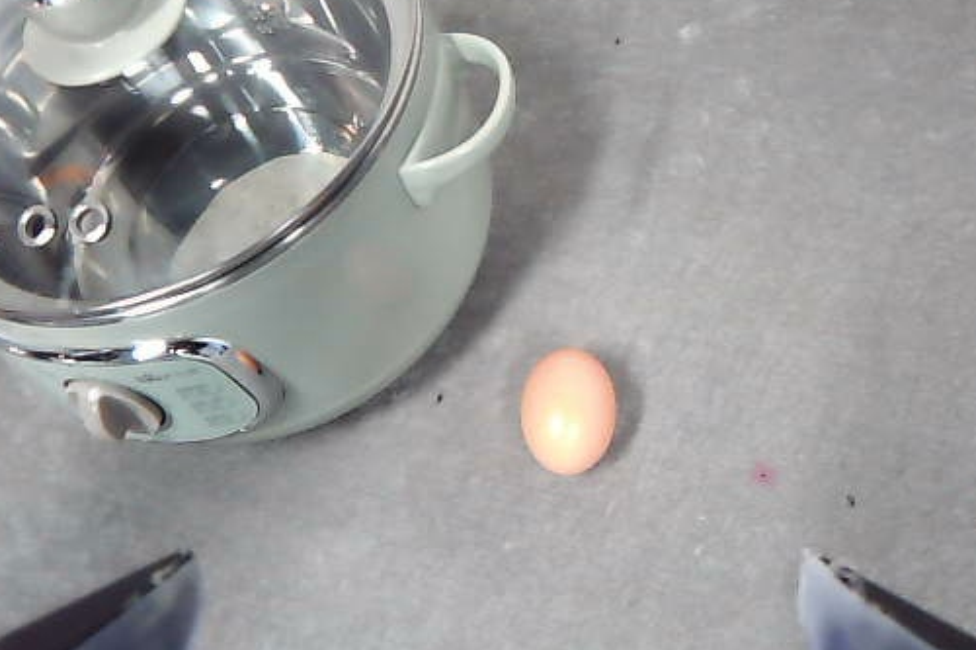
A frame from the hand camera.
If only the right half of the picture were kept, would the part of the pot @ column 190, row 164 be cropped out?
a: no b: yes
b
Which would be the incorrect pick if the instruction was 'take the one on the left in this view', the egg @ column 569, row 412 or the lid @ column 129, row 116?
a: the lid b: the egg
b
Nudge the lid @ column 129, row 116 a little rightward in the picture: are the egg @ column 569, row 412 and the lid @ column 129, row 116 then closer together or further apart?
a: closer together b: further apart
a
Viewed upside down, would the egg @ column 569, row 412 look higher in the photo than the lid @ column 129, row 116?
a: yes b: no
a
